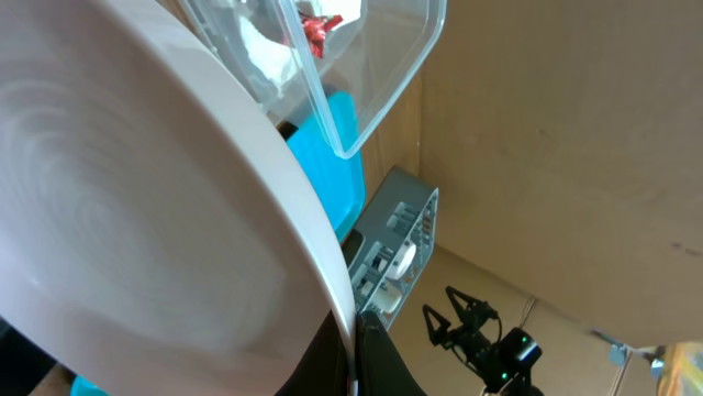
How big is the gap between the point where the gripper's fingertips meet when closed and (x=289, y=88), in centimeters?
28.9

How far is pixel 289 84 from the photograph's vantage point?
33.7 cm

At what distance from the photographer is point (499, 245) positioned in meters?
1.037

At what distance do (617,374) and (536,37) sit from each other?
1.197 m

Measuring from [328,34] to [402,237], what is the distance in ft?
1.421

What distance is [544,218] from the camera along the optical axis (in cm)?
80.3

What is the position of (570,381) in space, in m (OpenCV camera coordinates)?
(0.722, 0.602, 1.169)

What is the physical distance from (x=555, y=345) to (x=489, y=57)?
3.531ft

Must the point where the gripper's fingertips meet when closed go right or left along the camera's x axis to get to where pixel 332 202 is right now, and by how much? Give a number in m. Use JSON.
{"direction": "left", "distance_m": 0.032}

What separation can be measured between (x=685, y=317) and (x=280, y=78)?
1.004 m

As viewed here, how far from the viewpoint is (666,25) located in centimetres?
39.3

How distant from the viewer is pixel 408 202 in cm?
72.5

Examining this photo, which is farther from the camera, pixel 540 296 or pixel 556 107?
pixel 540 296

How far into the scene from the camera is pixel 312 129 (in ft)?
1.409

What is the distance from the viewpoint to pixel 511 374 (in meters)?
0.703

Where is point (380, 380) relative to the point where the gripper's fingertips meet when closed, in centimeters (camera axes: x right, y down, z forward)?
(0.6, -0.4, -3.6)

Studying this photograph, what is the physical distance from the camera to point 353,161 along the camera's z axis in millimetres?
554

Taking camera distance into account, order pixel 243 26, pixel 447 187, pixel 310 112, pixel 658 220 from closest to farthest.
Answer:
1. pixel 243 26
2. pixel 310 112
3. pixel 658 220
4. pixel 447 187

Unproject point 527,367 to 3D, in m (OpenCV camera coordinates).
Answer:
(0.350, 0.337, 0.707)

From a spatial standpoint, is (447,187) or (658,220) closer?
(658,220)

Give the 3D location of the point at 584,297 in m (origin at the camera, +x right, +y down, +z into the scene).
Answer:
(0.648, 0.274, 0.986)

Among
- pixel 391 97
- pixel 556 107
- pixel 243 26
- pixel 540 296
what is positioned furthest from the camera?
pixel 540 296

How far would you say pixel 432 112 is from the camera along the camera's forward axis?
74.2 cm

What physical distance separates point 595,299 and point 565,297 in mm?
98

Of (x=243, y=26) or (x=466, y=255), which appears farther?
(x=466, y=255)

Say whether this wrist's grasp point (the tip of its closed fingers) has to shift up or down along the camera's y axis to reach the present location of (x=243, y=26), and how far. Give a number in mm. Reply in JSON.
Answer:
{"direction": "up", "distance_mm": 159}

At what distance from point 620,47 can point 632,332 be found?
0.924 m
